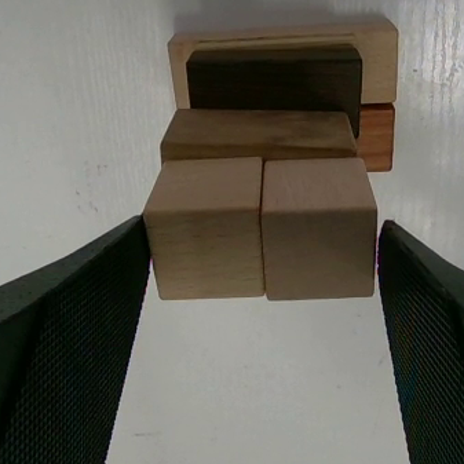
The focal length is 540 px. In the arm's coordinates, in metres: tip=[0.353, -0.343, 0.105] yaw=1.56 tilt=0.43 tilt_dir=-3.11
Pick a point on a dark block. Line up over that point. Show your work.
Dark block: pixel (274, 84)
Going straight down, the gripper lands at: (261, 227)
Gap right in the picture ≈ 0.002 m
Gap up in the picture ≈ 0.025 m
Picture right, in the arm's axes = (cos(yaw), sin(yaw)) = (cos(1.56), sin(1.56)) = (0.011, 1.000)
Picture up, in the arm's axes = (-sin(yaw), cos(yaw)) = (-1.000, 0.011)
Move = gap right · picture right + gap up · picture up = 0.002 · (0.011, 1.000) + 0.025 · (-1.000, 0.011) = (-0.025, 0.002) m
Goal = tip + move = (0.353, -0.343) + (-0.025, 0.002) = (0.328, -0.341) m
Distance to move = √((-0.025)² + 0.002²) = 0.025 m
Lined up before moving (within 0.02 m)? 0.025 ≥ 0.02, so no
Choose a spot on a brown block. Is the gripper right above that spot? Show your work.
Brown block: pixel (256, 132)
Going straight down, the gripper lands at: (261, 227)
Gap right in the picture ≈ -0.002 m
Gap up in the picture ≈ 0.017 m
Picture right, in the arm's axes = (cos(yaw), sin(yaw)) = (cos(1.56), sin(1.56)) = (0.011, 1.000)
Picture up, in the arm's axes = (-sin(yaw), cos(yaw)) = (-1.000, 0.011)
Move = gap right · picture right + gap up · picture up = -0.002 · (0.011, 1.000) + 0.017 · (-1.000, 0.011) = (-0.017, -0.002) m
Goal = tip + move = (0.353, -0.343) + (-0.017, -0.002) = (0.336, -0.345) m
Distance to move = √((-0.017)² + (-0.002)²) = 0.017 m
Lined up (within 0.02 m)? 0.017 < 0.02, so yes
